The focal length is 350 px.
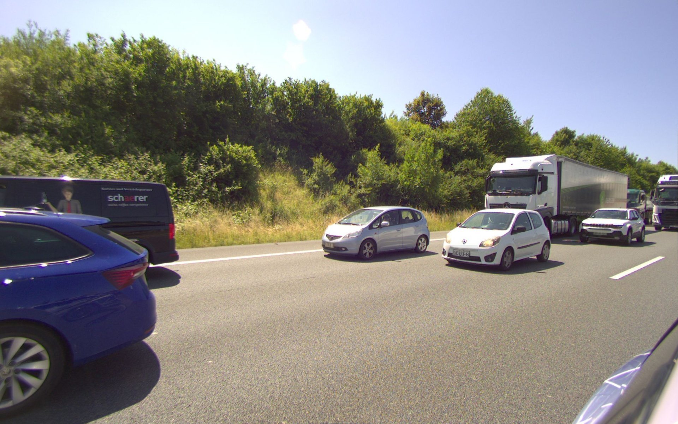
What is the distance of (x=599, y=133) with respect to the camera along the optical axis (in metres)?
70.0

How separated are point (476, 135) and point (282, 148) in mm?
22236

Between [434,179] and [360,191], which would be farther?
[434,179]

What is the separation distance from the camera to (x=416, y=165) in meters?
26.5

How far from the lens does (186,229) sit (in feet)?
42.2

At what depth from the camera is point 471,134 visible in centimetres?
3757

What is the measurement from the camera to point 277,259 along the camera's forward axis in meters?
9.67

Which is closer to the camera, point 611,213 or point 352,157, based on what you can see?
point 611,213

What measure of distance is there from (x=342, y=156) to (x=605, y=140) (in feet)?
213

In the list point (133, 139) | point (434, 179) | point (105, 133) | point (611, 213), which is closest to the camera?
point (611, 213)

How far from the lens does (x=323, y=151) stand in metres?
29.4

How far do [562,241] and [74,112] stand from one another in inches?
965

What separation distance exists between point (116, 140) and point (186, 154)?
13.5 feet

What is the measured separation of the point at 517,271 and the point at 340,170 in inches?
878

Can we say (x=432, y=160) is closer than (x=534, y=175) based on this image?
No

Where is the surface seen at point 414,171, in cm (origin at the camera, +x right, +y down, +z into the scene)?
(623, -272, 2745)

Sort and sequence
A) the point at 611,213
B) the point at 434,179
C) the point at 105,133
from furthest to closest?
the point at 434,179 → the point at 105,133 → the point at 611,213

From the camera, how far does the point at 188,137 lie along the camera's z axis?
2235 cm

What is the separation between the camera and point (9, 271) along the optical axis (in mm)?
2491

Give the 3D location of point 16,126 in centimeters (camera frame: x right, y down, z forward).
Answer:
(-1529, -377, 1685)

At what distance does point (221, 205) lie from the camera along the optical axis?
18.0 m

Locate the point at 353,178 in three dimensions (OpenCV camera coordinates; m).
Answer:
(1.29, -1.89, 23.70)

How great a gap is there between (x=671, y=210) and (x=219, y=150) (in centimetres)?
3027
